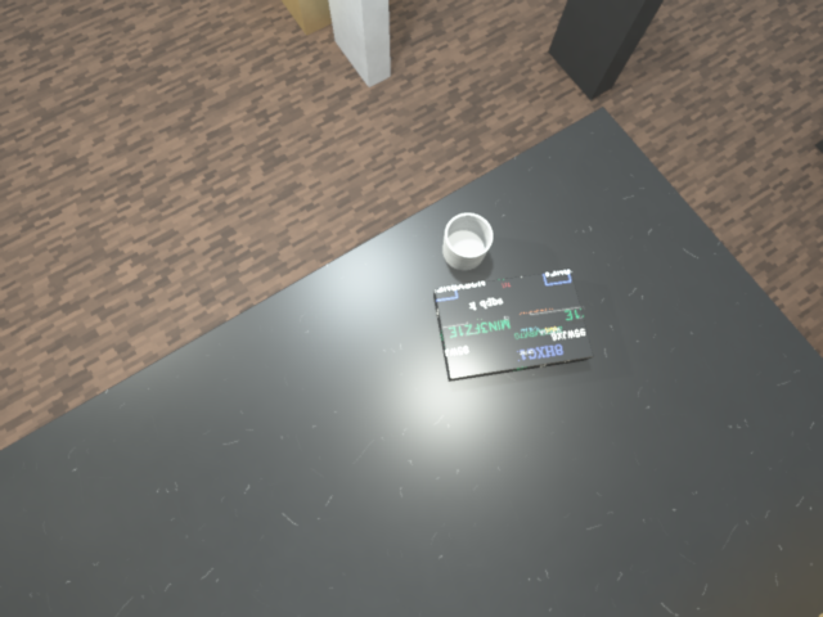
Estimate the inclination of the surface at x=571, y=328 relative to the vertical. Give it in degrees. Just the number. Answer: 90
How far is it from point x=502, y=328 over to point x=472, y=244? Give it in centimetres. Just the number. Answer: 12.5
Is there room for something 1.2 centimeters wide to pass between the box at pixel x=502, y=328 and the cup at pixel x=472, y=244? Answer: Yes
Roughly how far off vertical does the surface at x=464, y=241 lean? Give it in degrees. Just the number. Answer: 90
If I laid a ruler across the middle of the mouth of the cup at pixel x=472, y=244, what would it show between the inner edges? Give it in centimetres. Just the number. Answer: 5.5
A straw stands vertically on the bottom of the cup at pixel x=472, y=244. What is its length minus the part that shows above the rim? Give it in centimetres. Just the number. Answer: 4.4
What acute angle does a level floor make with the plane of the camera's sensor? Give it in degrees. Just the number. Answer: 16
